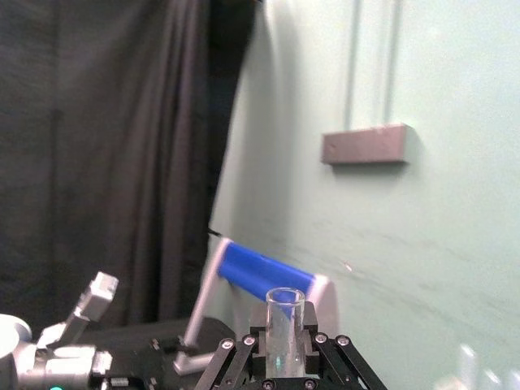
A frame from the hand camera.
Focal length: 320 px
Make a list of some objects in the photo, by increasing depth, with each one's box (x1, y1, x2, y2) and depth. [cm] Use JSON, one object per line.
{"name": "clear plastic tube", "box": [266, 288, 305, 378], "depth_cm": 13.1}
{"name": "blue and white chair", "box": [174, 238, 338, 375], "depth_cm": 59.2}
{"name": "grey electrical box", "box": [322, 124, 411, 165], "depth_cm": 76.6}
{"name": "black curtain", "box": [0, 0, 254, 332], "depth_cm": 117.9}

